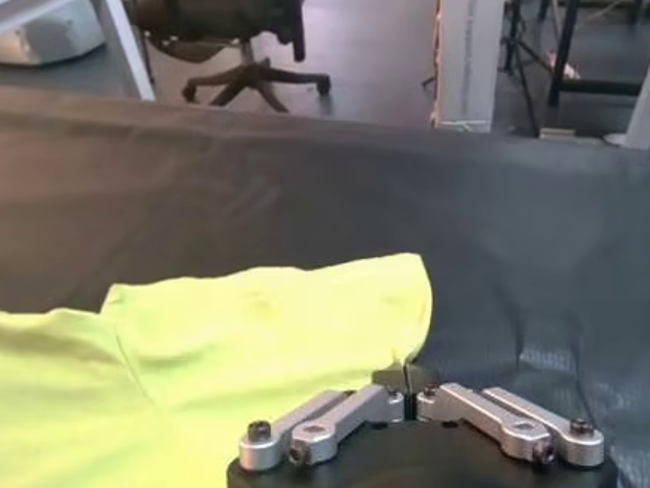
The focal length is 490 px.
> Find the distance between the shirt @ (168,365) and the camera. In millimetres, please.
approximately 240 millimeters
> Can you see whether the point at (625,458) or the point at (436,219) is farther from the camera?
the point at (436,219)
> From the camera's point of view, is the point at (85,23) more than 1000 millimeters away?
yes
> So how far is the point at (85,23) from the shirt @ (168,365) in millimetres?
approximately 2722 millimeters
> Give the 3D distance separating the point at (408,185) and the point at (540,328). In millimetres, please.
approximately 135 millimeters
> Is the point at (64,433) further away from the camera than the point at (594,118)?
no
> If I'm looking through this camera, how far away is the point at (408,185) in millimetres?
approximately 330 millimeters
> What distance separates the point at (540,328) from the camera in millimetres?
approximately 235 millimeters
